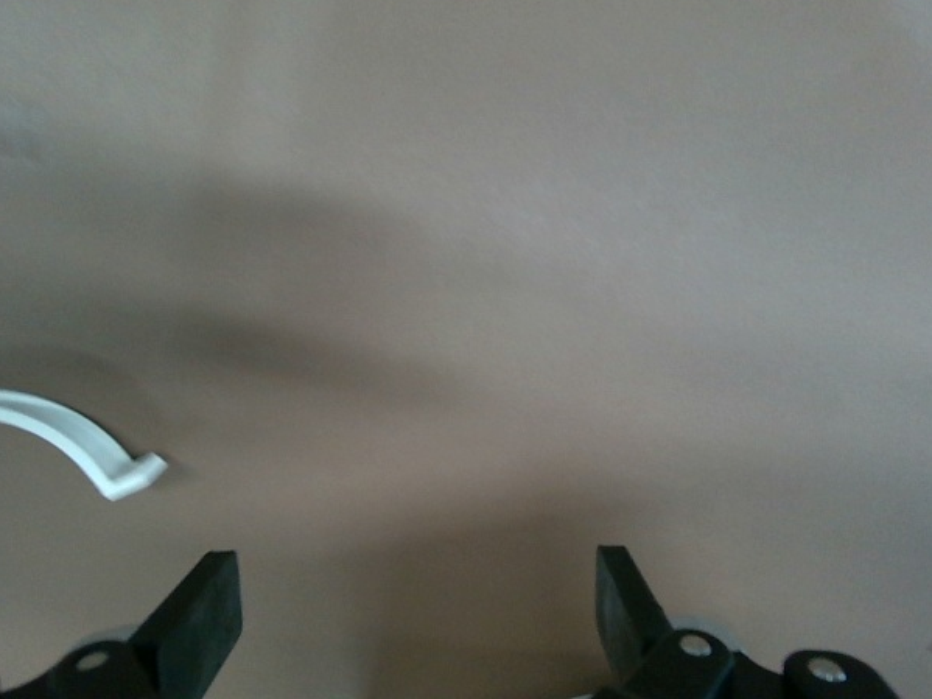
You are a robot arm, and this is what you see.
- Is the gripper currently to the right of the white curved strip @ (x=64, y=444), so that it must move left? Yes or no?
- yes
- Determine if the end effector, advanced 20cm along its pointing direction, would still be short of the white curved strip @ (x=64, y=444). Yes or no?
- no
